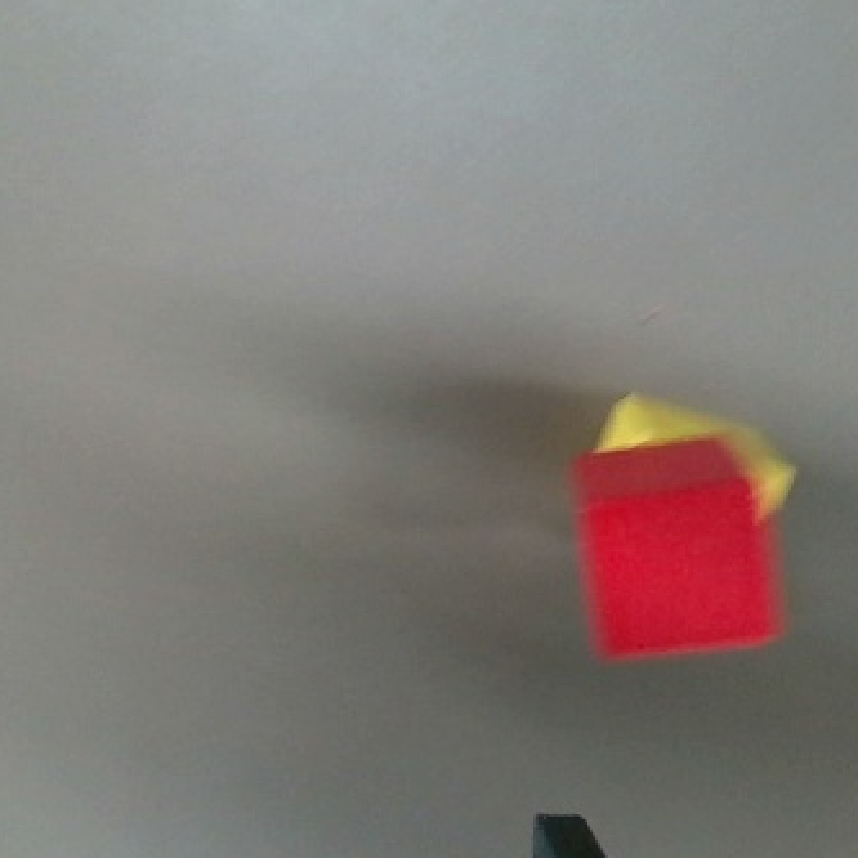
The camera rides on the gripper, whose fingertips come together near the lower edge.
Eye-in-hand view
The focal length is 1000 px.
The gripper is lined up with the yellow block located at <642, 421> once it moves 5 inches to the right and 2 inches up.
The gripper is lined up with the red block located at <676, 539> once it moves 5 inches to the right and 1 inch up.
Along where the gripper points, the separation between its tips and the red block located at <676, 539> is 5 inches.
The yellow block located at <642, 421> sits 14 inches from the camera.
